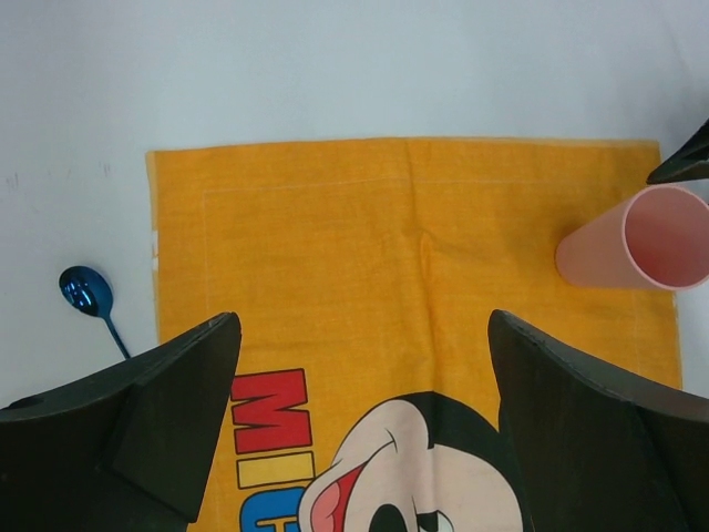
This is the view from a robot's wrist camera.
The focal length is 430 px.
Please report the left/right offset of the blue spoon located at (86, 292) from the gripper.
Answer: left by 26 centimetres
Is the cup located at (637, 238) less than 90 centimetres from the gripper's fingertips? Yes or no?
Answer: yes
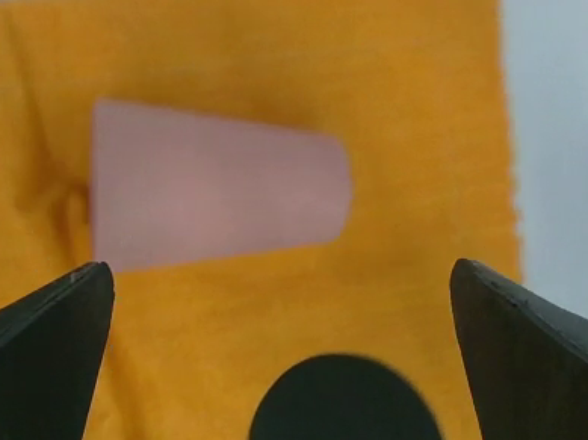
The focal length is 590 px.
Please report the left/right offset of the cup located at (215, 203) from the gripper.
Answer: left by 4 centimetres
